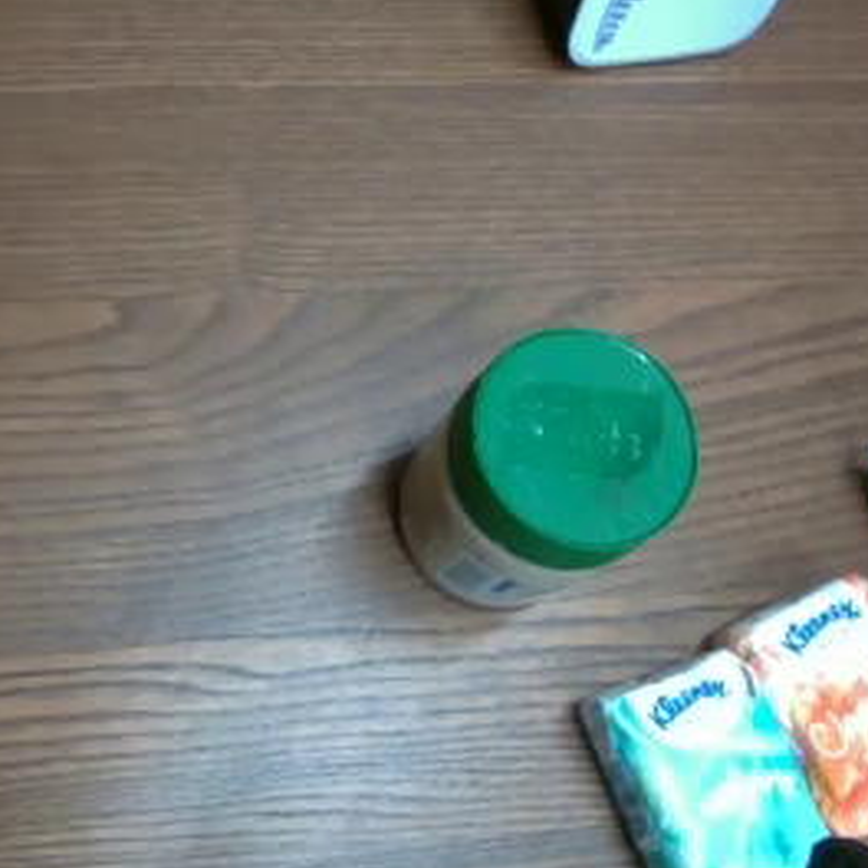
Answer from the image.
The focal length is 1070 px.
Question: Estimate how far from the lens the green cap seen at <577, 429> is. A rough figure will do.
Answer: 0.29 m

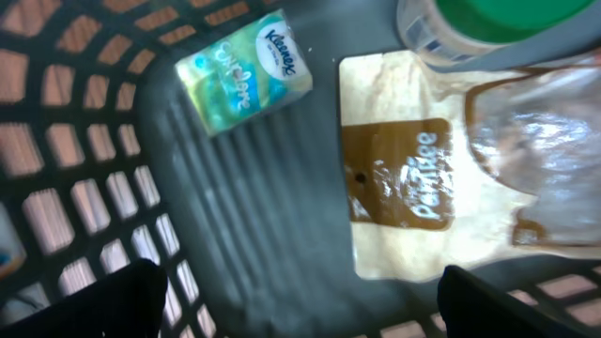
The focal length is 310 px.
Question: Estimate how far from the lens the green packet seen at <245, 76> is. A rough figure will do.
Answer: 0.18 m

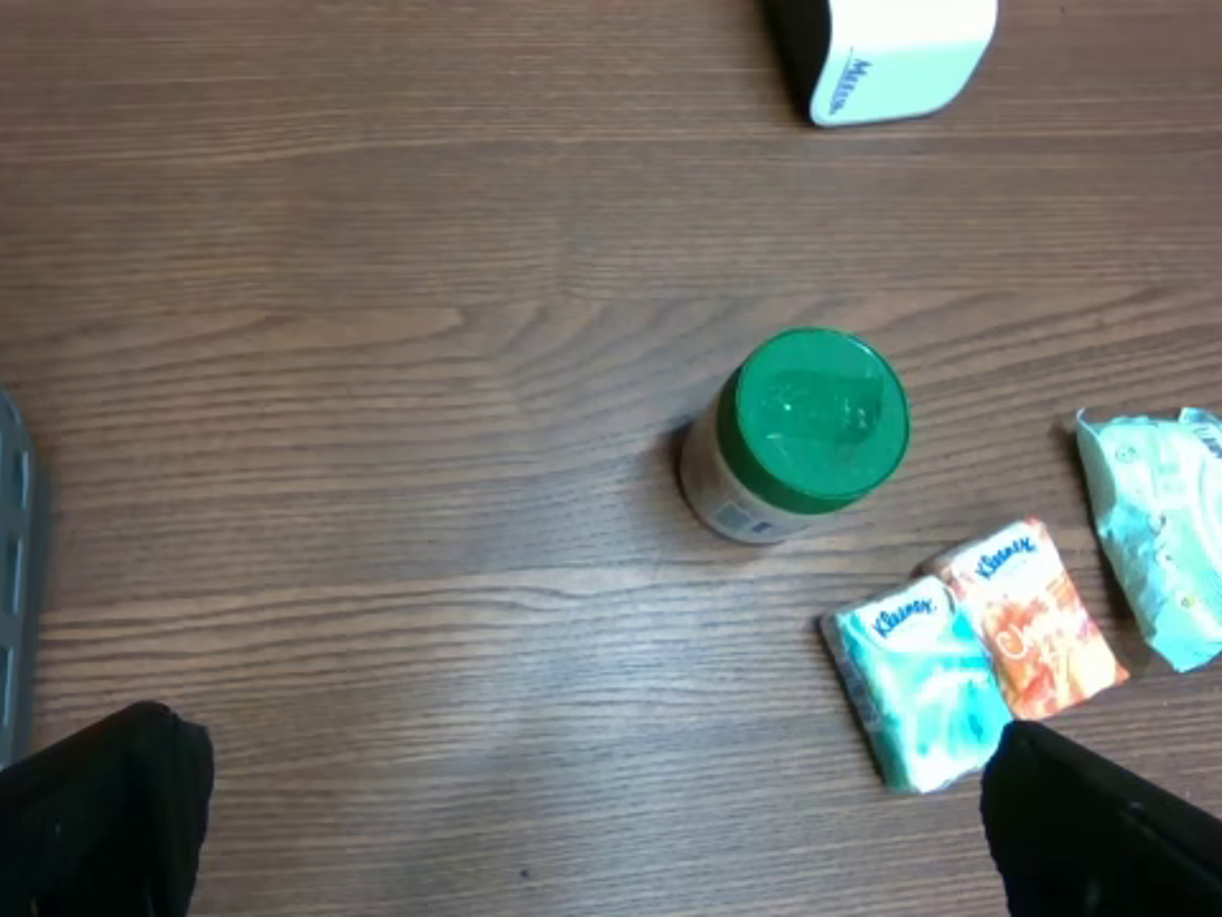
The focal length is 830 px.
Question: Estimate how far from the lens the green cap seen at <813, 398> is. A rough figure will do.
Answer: 0.29 m

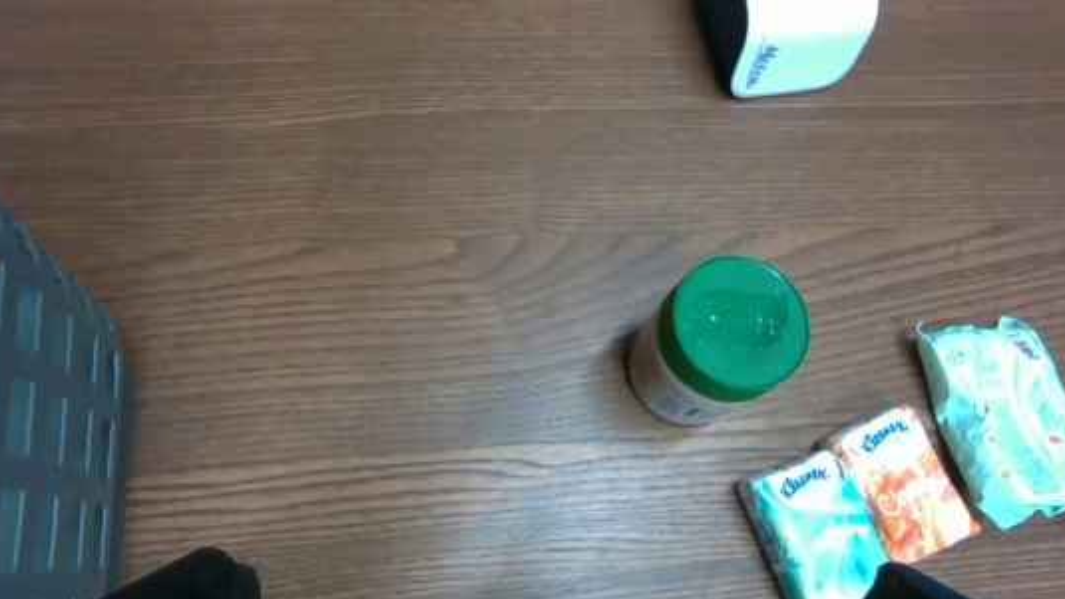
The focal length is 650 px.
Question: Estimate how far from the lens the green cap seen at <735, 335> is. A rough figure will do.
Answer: 0.29 m

